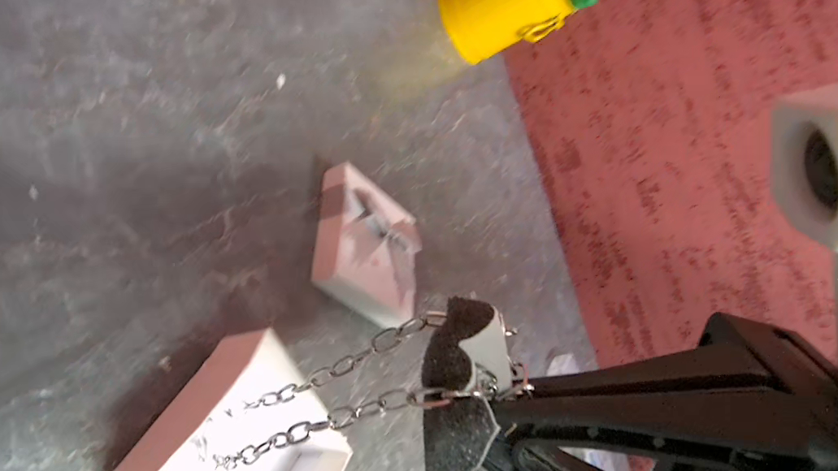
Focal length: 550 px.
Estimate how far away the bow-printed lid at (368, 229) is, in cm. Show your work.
True span ≈ 7.9 cm
Opposite edges: (361, 315), (373, 182)
Apparent span = √((373 - 361)² + (315 - 182)²) = 134 px
Depth = focal length × true span / apparent span = 550 × 7.9 / 134 = 32.4 cm
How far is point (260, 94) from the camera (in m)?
0.323
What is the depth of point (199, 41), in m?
0.295
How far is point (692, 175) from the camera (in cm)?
63.9
